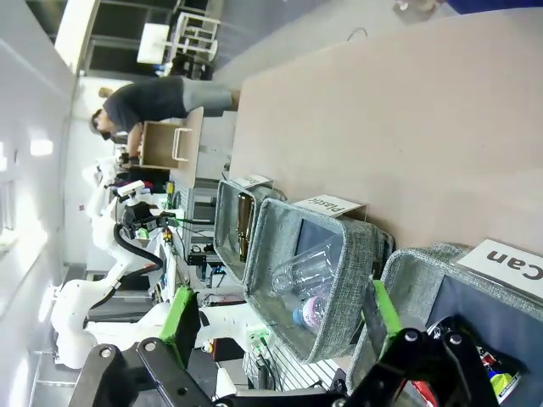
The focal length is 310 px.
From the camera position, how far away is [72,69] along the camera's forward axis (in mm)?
4030

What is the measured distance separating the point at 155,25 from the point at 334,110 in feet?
16.779

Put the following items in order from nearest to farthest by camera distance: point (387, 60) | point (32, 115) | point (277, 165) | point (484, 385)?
point (484, 385), point (387, 60), point (277, 165), point (32, 115)

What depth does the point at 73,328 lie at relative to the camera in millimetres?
719

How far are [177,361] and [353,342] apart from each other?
1.277 ft

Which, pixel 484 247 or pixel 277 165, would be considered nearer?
pixel 484 247

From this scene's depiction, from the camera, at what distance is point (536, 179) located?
24.1 cm

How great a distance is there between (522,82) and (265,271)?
0.591 m

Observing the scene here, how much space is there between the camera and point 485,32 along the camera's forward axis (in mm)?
281

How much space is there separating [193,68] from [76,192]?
9.838 ft

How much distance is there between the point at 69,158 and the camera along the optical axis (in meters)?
4.568

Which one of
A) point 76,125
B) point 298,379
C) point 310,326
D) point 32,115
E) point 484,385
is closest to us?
point 484,385

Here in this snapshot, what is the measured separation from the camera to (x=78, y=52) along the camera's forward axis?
3789mm

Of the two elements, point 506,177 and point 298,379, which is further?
point 298,379

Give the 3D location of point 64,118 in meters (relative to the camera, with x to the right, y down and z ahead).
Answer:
(-3.470, -1.520, 4.172)

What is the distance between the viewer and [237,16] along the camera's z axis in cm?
384.2

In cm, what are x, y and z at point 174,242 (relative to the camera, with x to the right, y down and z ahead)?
(-87.0, 30.1, 264.9)

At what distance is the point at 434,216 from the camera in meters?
0.367

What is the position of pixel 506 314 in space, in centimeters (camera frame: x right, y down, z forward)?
(25.7, 11.5, 25.4)

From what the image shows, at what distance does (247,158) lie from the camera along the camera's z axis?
0.937 m

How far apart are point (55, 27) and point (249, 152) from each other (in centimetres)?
456.1

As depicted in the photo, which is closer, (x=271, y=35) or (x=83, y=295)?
(x=83, y=295)

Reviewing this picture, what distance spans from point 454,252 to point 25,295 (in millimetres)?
4498
